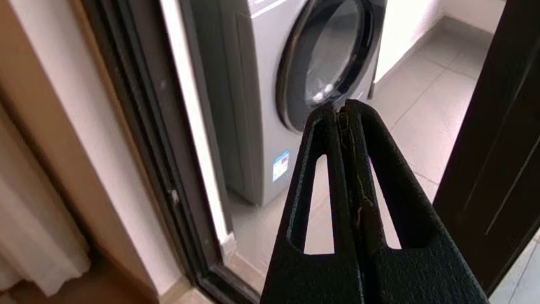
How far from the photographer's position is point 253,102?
3.640ft

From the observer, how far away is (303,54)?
110.2cm

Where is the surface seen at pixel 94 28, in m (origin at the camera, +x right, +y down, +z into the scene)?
(-0.257, -0.182, 0.665)

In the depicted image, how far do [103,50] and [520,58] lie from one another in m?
0.607

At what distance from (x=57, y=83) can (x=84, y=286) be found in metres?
0.828

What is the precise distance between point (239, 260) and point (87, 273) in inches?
17.19

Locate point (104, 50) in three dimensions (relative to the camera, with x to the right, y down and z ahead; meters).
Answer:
(-0.255, -0.156, 0.698)

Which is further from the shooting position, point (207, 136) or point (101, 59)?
point (207, 136)

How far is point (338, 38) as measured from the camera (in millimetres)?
1255

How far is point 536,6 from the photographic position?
0.773ft

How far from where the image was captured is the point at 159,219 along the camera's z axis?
1068 millimetres

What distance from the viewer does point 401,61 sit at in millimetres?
1845

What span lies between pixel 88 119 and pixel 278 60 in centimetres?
47.8

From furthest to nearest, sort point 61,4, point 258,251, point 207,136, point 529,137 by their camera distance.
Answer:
1. point 258,251
2. point 207,136
3. point 61,4
4. point 529,137

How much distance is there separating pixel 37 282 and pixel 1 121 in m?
0.487

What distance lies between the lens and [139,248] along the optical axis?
1049 millimetres

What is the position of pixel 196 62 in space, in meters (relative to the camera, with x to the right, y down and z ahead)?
(-0.145, -0.176, 0.882)

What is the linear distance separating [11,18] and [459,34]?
190.5 cm

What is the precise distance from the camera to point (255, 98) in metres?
1.094

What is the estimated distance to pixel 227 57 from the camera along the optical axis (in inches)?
41.79

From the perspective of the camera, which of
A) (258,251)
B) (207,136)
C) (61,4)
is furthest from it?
(258,251)

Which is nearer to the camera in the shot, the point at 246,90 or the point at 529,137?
the point at 529,137

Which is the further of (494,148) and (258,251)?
(258,251)
